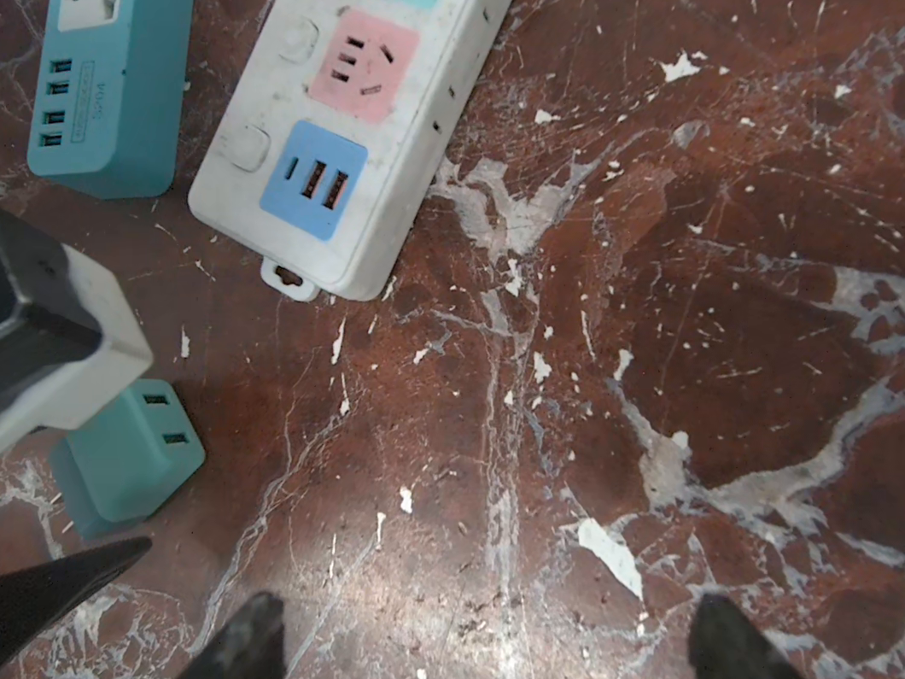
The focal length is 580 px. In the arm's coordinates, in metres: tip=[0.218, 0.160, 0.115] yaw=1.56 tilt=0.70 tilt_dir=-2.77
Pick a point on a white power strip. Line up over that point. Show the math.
White power strip: at (392, 40)
Where the gripper would land: (571, 504)
Error right in the image ≈ -0.054 m
Error up in the image ≈ 0.151 m
Image right, in the arm's axes = (cos(yaw), sin(yaw)) = (cos(1.56), sin(1.56)) = (0.011, 1.000)
Image up, in the arm's axes = (-sin(yaw), cos(yaw)) = (-1.000, 0.011)
Move = error right × image right + error up × image up = -0.054 × (0.011, 1.000) + 0.151 × (-1.000, 0.011) = (-0.152, -0.052) m
Goal = tip + move = (0.218, 0.160) + (-0.152, -0.052) = (0.066, 0.108) m
Length of the move = √((-0.152)² + (-0.052)²) = 0.161 m
Lined up to begin with (within 0.02 m)? 0.161 ≥ 0.02, so no
